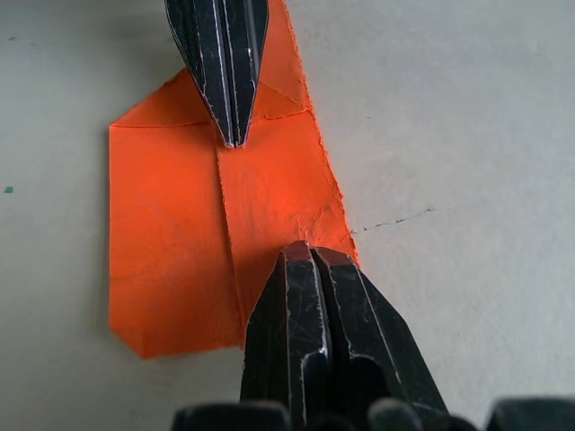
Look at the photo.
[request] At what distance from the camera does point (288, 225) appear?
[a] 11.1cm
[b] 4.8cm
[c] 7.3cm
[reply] a
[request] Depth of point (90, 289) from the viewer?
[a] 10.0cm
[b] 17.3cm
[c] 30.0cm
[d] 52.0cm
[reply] a
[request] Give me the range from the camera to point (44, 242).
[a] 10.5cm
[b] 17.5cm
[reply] a
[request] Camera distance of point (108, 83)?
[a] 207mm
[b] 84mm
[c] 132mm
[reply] c
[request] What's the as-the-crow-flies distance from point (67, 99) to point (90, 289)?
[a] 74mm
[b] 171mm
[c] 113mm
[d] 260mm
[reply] a
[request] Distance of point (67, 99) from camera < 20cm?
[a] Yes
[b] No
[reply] a
